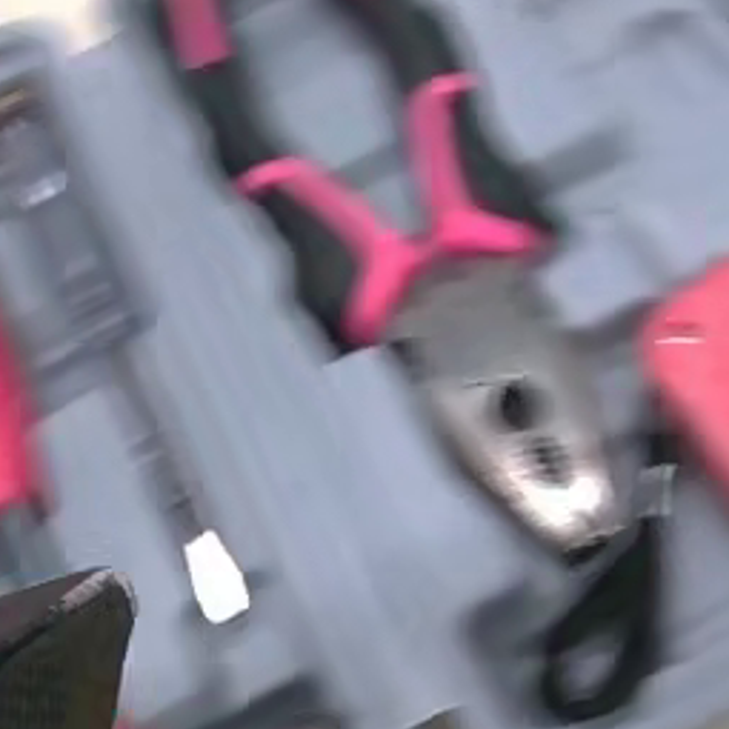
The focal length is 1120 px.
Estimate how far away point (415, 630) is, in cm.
17.2
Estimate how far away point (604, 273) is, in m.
0.19
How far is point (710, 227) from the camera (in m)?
0.20
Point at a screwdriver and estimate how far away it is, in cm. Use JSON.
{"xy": [15, 127], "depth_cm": 23.8}
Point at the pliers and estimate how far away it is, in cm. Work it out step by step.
Position in the image: (447, 295)
Opposite edges: (303, 310), (527, 183)
Span in pixels = sqrt((527 - 303)^2 + (310 - 183)^2) = 257 px
Real span: about 4.6 cm
Distance from the camera = focal length * real span / span in pixels = 1120 * 4.6 / 257 = 20.0 cm
